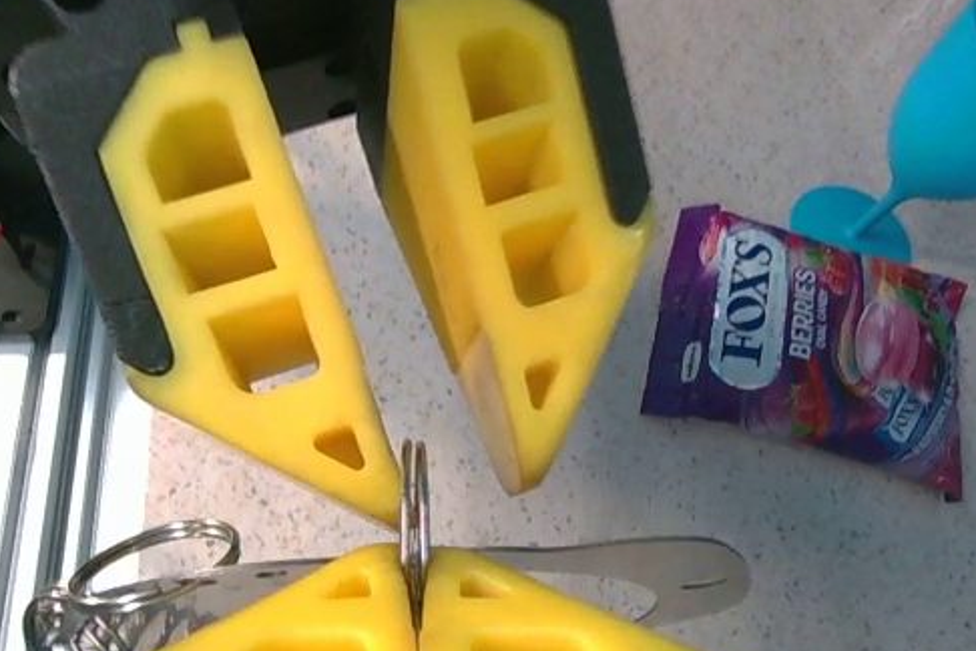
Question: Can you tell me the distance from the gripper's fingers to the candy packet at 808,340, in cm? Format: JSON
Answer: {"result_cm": 37.7}

